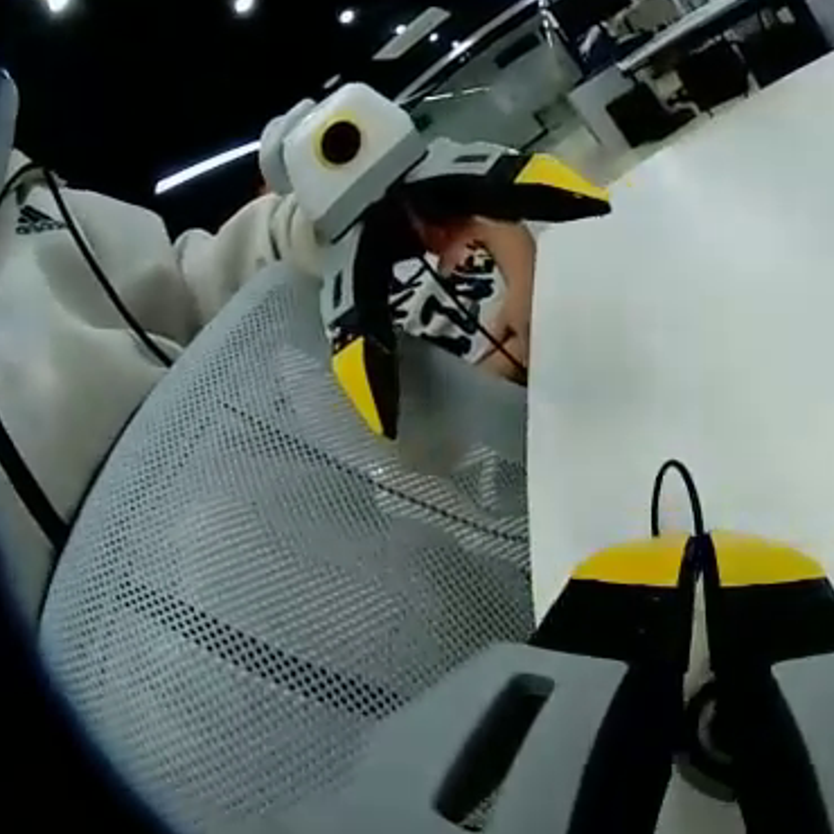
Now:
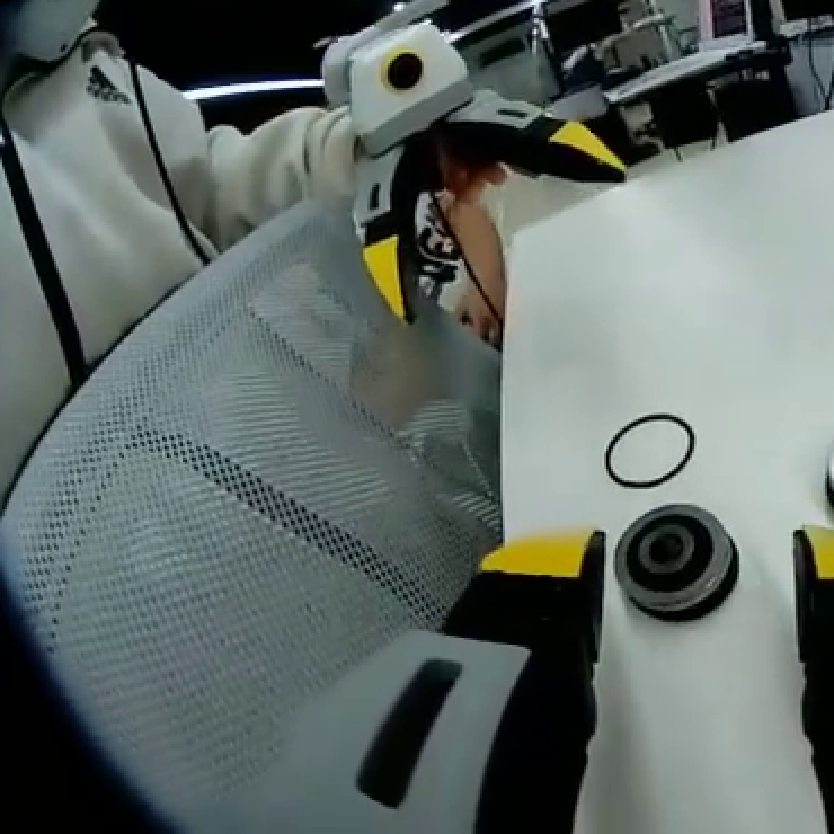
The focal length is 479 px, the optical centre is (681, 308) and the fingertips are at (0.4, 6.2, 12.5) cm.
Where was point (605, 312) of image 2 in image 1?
[637, 321]
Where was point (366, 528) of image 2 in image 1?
[374, 667]
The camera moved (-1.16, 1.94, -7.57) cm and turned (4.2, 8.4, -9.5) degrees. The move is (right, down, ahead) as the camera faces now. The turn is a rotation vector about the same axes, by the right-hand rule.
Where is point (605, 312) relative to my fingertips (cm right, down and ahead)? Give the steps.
Same point in image 1: (637, 321)
Lens distortion: small
Without the rotation = (637, 321) rotated by (-4.2, -8.4, 9.5) degrees = (560, 343)
Parallax in x = 560 - 605 = -45 px
Pixels from centre = 560 - 681 = -121 px
Depth = (focal length × move right - pixels from centre × move ahead) / parallax = (479 × (-1.16) - (-121) × (-7.57)) / (-45) = (-555.64 - 915.97) / (-45) = -1471.61 / (-45) = 32.7 cm
Right of the camera = (x - centre x) × depth / focal length = (605 - 681) × 32.7 / 479 = -5.2 cm
Down from the camera = (y - centre y) × depth / focal length = (312 - 308) × 32.7 / 479 = 0.3 cm
From the fingertips = (right, down, depth) - fingertips = (-5.2, 0.3, 32.7) - (0.4, 6.2, 12.5) = (-5.6, -5.9, 20.2) cm
If I closed now, would that point be between the fingertips? no
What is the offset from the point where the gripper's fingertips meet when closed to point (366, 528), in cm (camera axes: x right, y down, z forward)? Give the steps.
Same point in image 1: (374, 667)
Lens distortion: too large to triangulate
Depth ≈ 15.9 cm
Right of the camera ≈ -13.8 cm
Down from the camera ≈ 9.6 cm
From the fingertips = (right, down, depth) - fingertips = (-13.8, 9.6, 15.9) - (0.4, 6.2, 12.5) = (-14.2, 3.4, 3.4) cm
If I closed now, would that point be between the fingertips? no
